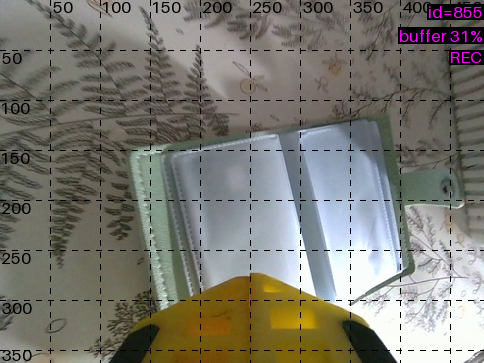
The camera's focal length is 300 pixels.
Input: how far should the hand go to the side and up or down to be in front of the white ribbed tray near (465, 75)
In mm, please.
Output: 166 millimetres right / 48 millimetres up
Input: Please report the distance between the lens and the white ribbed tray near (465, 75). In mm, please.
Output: 223 millimetres
